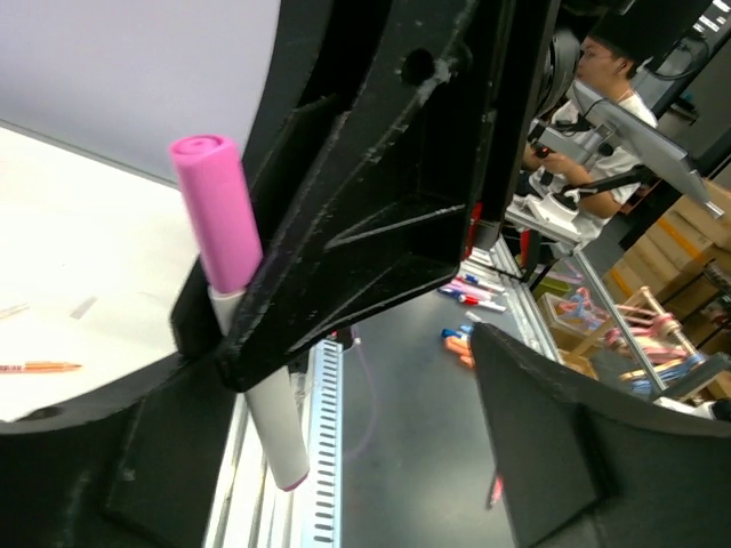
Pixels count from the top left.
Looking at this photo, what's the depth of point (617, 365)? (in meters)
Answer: 2.249 meters
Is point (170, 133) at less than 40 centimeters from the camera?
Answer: No
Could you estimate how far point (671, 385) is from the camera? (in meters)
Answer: 1.775 meters
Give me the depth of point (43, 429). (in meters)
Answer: 0.063 meters
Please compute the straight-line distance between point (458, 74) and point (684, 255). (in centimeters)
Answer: 392.1 centimeters
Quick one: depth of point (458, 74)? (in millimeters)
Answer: 107 millimeters
